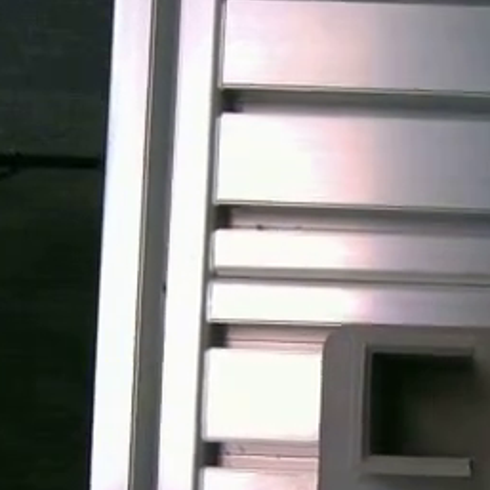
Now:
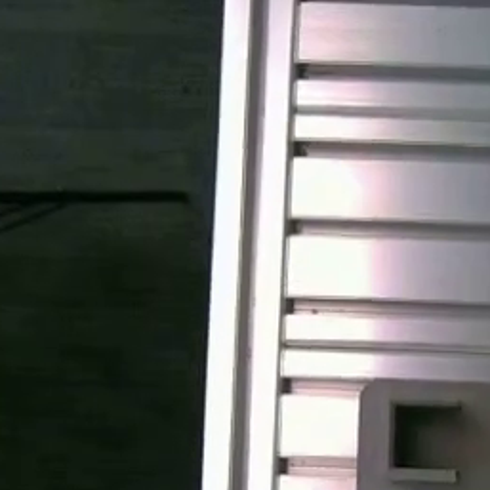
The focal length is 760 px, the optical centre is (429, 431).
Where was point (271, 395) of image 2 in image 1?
[193, 347]
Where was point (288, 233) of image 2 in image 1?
[219, 111]
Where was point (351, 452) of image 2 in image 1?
[312, 434]
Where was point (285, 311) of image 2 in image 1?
[214, 226]
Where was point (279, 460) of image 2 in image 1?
[205, 445]
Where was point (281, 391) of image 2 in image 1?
[208, 343]
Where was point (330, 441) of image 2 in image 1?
[281, 417]
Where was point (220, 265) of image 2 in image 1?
[117, 157]
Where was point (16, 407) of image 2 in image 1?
out of view
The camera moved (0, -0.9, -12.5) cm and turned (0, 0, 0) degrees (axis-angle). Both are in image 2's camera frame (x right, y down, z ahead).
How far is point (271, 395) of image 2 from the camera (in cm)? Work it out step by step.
Match in image 1: (193, 347)
Lens distortion: small
Corrected for the turn = (193, 347) rotated by (0, 0, 0) degrees = (193, 347)
Disparity in x = 193 - 271 = -78 px
Pixels from centre = 193 - 429 = -236 px
Depth = (focal length · move right - pixels from centre · move ahead) / disparity = (760 · 0 - (-236) · (-12.5)) / (-78) = (0 - 2950) / (-78) = -2950 / (-78) = 37.8 cm
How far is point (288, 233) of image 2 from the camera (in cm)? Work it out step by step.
Match in image 1: (219, 111)
Lens distortion: small
Corrected for the turn = (219, 111) rotated by (0, 0, 0) degrees = (219, 111)
Disparity in y = 111 - 233 = -122 px
Pixels from centre = 111 - 431 = -320 px
Depth = (focal length · move down - pixels from centre · move ahead) / disparity = (760 · (-0.9) - (-320) · (-12.5)) / (-122) = (-684 - 4000) / (-122) = -4684 / (-122) = 38.4 cm
